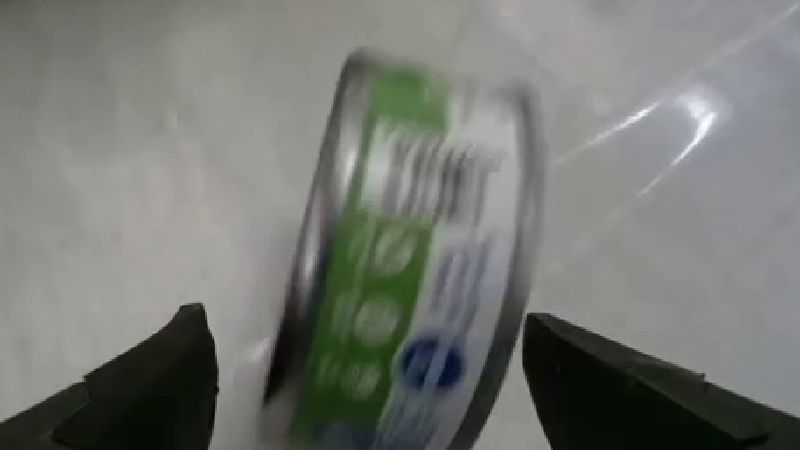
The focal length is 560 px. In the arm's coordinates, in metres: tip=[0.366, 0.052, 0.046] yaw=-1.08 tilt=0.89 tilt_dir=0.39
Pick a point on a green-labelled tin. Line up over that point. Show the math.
Green-labelled tin: at (414, 268)
Spot straight below the gripper: (380, 331)
Offset right in the image ≈ 0.000 m
Offset up in the image ≈ 0.002 m
Image right, in the arm's axes = (cos(yaw), sin(yaw)) = (cos(-1.08), sin(-1.08)) = (0.471, -0.882)
Image up, in the arm's axes = (-sin(yaw), cos(yaw)) = (0.882, 0.471)
Move = offset right × image right + offset up × image up = 0.000 × (0.471, -0.882) + 0.002 × (0.882, 0.471) = (0.002, 0.001) m
Target = tip + move = (0.366, 0.052) + (0.002, 0.001) = (0.368, 0.053) m
Length of the move = √(0.002² + 0.001²) = 0.002 m
Lined up to begin with (within 0.02 m)? 0.002 < 0.02, so yes
